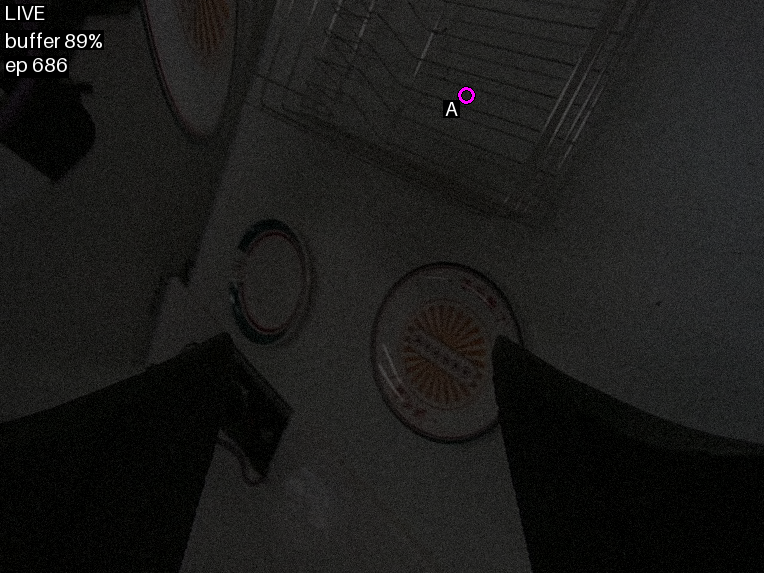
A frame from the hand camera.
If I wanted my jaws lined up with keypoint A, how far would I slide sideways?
Right: 91 mm
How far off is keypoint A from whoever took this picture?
484 mm
